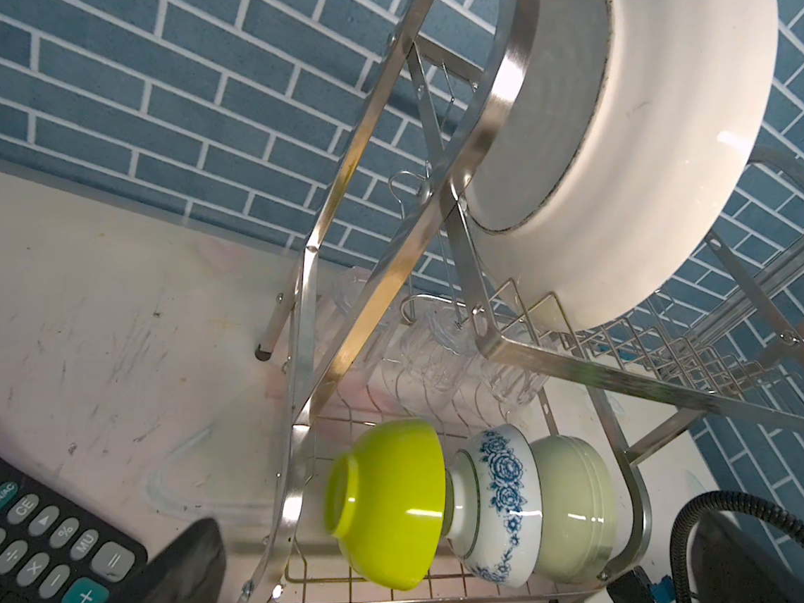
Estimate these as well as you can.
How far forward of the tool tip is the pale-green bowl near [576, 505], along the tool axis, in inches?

7.8 inches.

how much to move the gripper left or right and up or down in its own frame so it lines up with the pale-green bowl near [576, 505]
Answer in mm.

Right 101 millimetres, down 249 millimetres.

